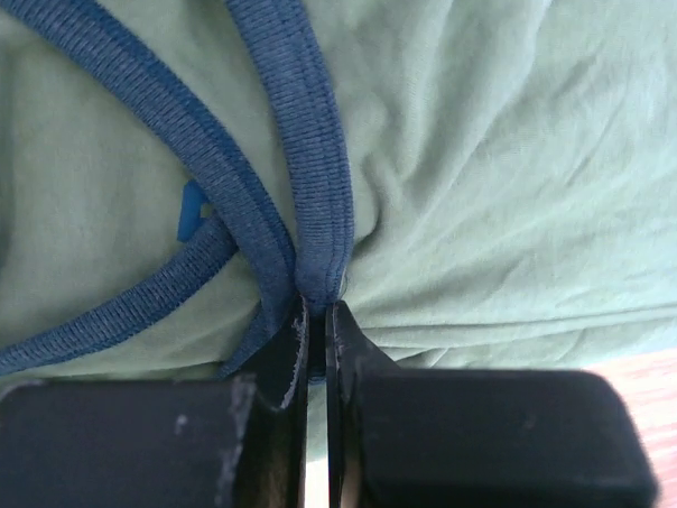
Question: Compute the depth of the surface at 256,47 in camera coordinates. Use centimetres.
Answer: About 11.8 cm from the camera.

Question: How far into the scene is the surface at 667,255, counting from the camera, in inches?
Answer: Maybe 8.1 in.

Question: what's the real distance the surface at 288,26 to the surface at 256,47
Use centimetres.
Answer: I get 1.0 cm.

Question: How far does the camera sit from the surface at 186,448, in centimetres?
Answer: 3.0 cm, roughly.

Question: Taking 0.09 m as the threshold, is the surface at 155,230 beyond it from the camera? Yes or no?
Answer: Yes.

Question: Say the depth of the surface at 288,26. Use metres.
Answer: Looks like 0.117 m.

